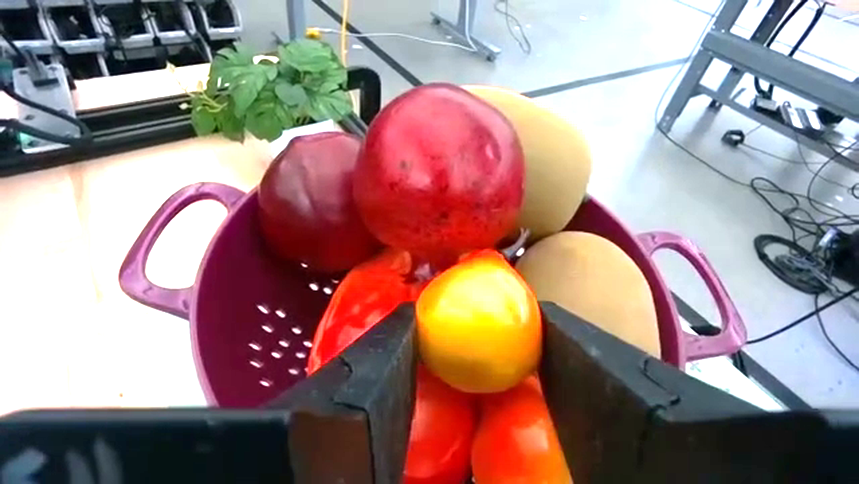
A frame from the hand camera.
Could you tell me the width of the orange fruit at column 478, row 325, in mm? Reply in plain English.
Approximately 29 mm.
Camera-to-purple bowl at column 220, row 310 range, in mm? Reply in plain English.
Its depth is about 128 mm.
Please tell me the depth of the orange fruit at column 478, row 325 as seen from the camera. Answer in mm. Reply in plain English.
About 90 mm.
